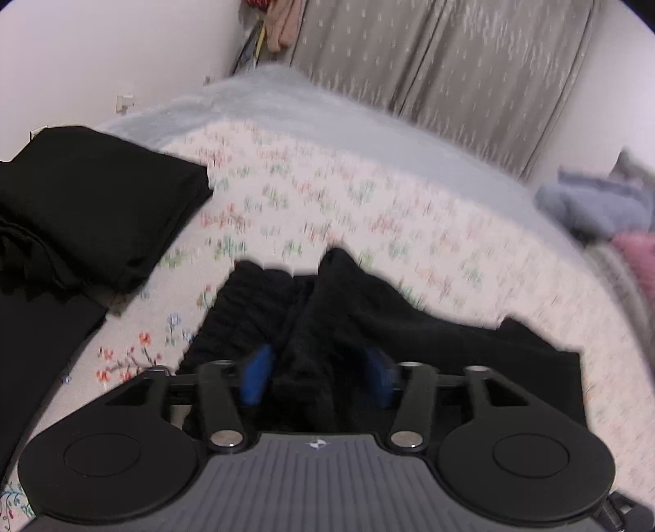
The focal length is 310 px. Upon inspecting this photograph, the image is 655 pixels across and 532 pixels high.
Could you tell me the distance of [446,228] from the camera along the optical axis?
48.1 cm

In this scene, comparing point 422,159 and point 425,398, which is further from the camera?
point 422,159

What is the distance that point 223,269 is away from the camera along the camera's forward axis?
0.274m

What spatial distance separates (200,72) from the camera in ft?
4.856

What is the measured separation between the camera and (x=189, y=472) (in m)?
0.049

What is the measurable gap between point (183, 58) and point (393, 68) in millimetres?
1408

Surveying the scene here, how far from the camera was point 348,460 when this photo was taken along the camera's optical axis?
5.6 centimetres

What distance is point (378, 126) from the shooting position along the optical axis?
90.2 cm

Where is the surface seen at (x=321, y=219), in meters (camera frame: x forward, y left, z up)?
(0.380, -0.006, 0.076)

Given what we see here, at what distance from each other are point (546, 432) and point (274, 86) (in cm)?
115.4

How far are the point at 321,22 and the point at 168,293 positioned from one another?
7.543ft

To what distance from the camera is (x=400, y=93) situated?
1.859 meters

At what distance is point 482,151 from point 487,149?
48 mm

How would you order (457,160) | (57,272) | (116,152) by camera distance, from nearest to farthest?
1. (57,272)
2. (116,152)
3. (457,160)

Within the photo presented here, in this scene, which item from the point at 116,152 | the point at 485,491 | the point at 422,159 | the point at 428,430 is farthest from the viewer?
the point at 422,159

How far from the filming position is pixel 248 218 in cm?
33.7

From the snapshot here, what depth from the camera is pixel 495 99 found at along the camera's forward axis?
5.664ft

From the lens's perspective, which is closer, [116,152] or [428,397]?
[428,397]

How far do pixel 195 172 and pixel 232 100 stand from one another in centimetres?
52.2

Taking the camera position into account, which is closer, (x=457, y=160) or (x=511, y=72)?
(x=457, y=160)

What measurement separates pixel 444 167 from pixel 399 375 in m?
0.892

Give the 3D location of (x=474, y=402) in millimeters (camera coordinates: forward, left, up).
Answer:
(69, -42, -33)

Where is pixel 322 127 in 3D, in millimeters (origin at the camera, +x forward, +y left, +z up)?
(695, -13, 381)
